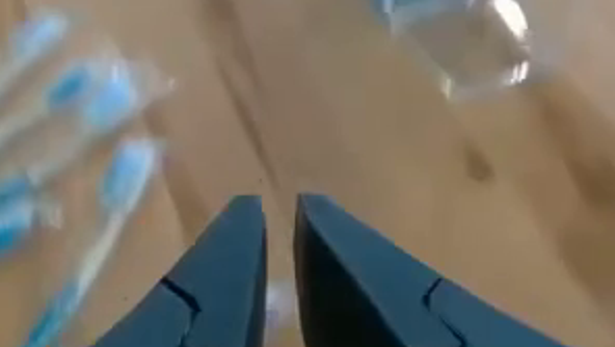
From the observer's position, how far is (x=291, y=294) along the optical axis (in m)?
0.277

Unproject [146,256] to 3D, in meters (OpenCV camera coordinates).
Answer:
(-0.069, 0.035, 0.288)

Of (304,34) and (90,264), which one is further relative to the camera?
(304,34)

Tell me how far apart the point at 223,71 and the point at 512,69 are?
0.451 feet

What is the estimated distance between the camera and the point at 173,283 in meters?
0.074

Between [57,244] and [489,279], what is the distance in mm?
181

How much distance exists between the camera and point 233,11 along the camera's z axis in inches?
14.14

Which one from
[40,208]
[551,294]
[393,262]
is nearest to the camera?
[393,262]

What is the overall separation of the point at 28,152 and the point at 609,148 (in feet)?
0.863

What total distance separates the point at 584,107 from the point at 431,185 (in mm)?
78

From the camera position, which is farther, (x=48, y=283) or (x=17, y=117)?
(x=17, y=117)

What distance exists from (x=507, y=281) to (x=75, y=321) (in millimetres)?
172

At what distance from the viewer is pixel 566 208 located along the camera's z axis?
28.8 cm

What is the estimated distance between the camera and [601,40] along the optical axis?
0.328 metres

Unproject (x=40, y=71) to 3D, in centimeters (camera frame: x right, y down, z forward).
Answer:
(-14.4, -5.4, 34.7)

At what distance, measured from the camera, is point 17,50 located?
356 millimetres

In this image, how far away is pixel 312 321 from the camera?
3.78 inches

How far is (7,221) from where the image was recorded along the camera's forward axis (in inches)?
11.82

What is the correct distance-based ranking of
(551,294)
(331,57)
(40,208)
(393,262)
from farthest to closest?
(331,57), (40,208), (551,294), (393,262)

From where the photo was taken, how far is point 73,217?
30.0cm

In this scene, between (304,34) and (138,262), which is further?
(304,34)

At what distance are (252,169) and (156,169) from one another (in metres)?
0.045

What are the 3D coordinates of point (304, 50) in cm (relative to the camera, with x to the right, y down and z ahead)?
(-0.2, -6.2, 34.0)
